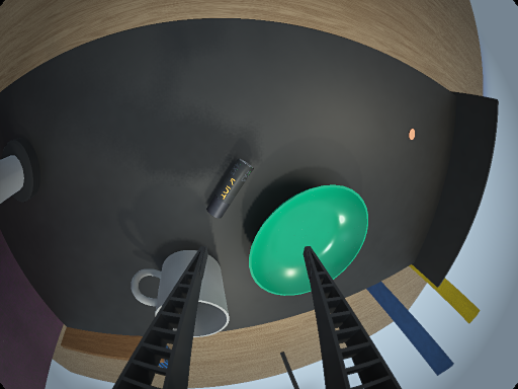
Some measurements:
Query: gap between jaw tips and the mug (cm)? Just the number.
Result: 11.2
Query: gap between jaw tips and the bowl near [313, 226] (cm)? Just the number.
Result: 17.6
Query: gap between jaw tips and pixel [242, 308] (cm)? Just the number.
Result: 26.7
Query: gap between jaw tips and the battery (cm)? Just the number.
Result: 9.7
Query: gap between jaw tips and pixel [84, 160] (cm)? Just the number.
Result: 22.5
